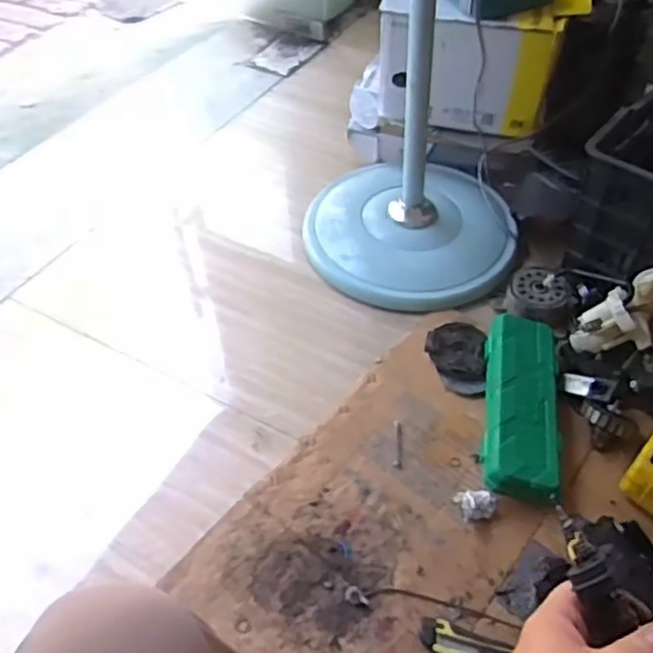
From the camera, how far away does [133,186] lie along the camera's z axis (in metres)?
1.488

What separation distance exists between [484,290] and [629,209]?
26.8 centimetres

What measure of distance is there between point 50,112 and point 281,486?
130.7 cm

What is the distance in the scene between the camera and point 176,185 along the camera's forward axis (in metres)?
1.522

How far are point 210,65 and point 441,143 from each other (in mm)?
791

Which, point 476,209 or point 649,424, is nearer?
point 649,424

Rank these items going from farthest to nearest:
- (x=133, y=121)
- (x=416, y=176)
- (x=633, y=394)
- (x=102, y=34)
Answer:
(x=102, y=34) → (x=133, y=121) → (x=416, y=176) → (x=633, y=394)

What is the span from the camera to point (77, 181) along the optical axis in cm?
149.0

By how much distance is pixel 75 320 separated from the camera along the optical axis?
1.185 metres

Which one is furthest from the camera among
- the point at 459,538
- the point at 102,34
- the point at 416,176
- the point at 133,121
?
the point at 102,34

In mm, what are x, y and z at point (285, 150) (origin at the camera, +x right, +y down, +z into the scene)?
(-94, -409, 1562)

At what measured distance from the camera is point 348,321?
1.146 metres

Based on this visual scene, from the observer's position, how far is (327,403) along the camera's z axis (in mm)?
1028

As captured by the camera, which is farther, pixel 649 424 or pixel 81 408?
pixel 81 408

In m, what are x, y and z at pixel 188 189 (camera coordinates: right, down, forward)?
(-0.312, -0.312, 1.546)

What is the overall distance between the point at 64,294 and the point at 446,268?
667 millimetres

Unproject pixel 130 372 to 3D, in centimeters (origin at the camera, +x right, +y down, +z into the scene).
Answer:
(-30.8, 7.2, 110.6)

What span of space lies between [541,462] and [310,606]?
0.342 m

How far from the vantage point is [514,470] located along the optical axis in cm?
88.6

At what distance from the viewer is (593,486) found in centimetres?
93.7

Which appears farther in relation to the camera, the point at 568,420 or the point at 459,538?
the point at 568,420

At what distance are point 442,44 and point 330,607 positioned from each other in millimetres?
939

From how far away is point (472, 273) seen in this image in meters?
1.162
